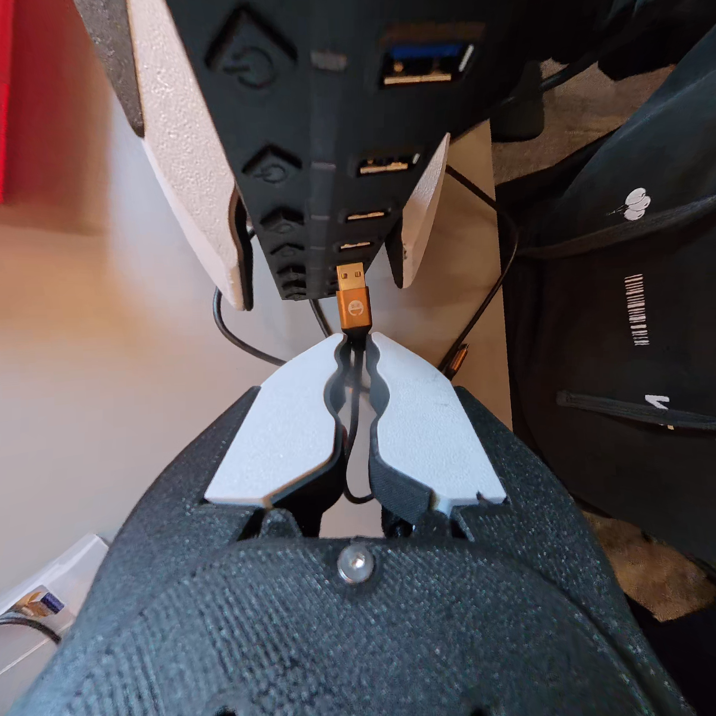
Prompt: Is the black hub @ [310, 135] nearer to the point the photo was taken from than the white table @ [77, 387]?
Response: Yes.

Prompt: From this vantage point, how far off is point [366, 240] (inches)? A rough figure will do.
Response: Around 4 inches.

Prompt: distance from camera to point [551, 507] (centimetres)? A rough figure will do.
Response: Its depth is about 6 centimetres.

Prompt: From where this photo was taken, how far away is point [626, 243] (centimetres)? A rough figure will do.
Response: I'd say 21 centimetres.

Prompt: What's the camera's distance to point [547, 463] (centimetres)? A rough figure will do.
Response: Somewhere near 28 centimetres.

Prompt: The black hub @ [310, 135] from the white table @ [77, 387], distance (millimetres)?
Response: About 237 millimetres apart.

